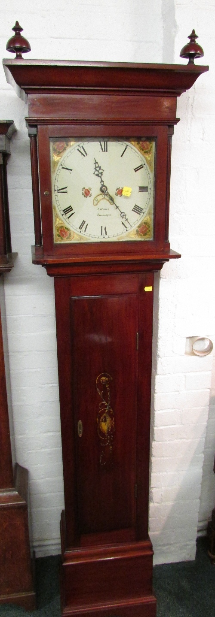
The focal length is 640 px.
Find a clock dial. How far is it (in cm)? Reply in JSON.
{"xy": [102, 189], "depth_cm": 197.5}
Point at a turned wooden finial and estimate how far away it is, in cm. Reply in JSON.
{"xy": [18, 42], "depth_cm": 175.3}
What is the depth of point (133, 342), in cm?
216.0
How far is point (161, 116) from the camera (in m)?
1.936
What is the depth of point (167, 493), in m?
2.599
